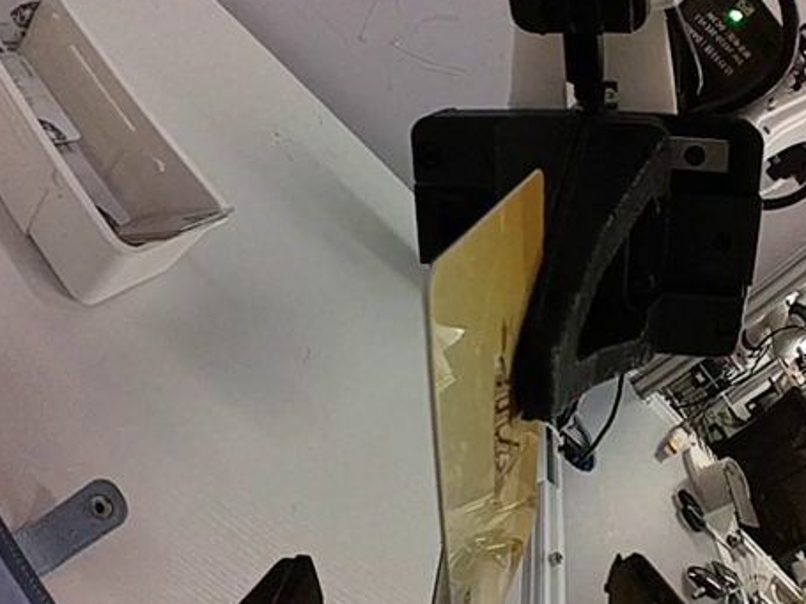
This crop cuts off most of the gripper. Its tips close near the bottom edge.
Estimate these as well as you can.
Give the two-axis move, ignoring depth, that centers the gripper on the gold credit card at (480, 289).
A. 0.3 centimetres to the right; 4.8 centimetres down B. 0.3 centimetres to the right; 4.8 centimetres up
B. 0.3 centimetres to the right; 4.8 centimetres up
